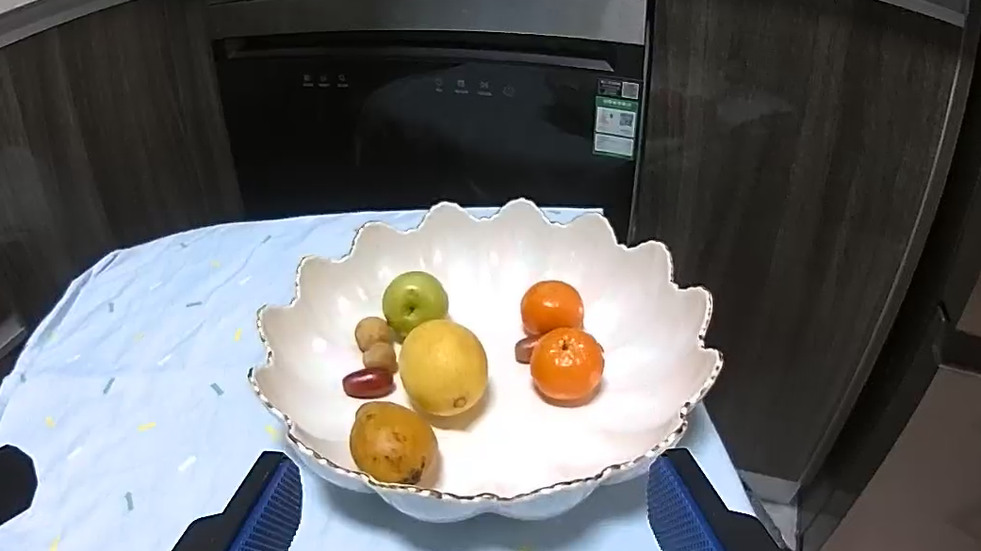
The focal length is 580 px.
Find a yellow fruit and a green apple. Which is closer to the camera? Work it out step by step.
Yellow fruit: pixel (441, 352), depth: about 33.8 cm
Green apple: pixel (415, 297), depth: about 40.3 cm
Depths: 33.8 < 40.3
Answer: yellow fruit
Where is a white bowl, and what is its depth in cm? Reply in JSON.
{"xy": [524, 459], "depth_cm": 33.1}
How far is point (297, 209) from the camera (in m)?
0.828
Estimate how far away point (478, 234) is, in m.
0.461
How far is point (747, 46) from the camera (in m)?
0.469
